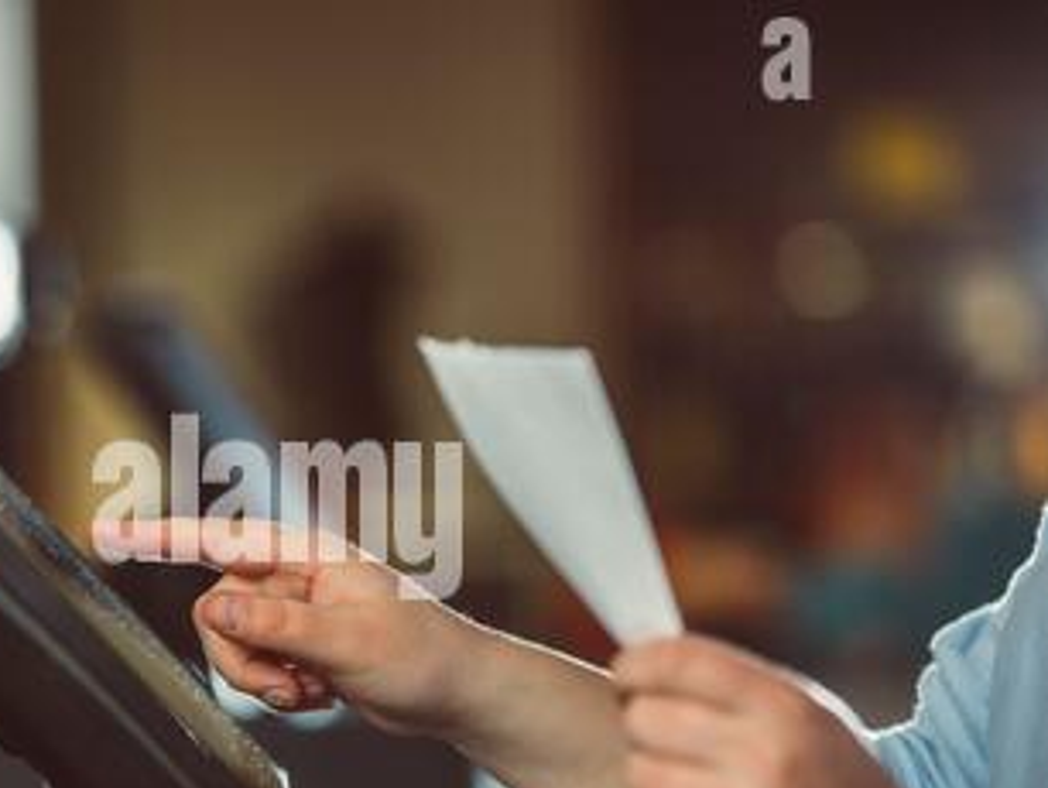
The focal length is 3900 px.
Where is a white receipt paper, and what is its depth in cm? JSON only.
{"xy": [563, 474], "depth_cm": 135.1}
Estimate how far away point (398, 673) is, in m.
1.68
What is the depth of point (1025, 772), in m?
1.80
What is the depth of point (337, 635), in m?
1.69
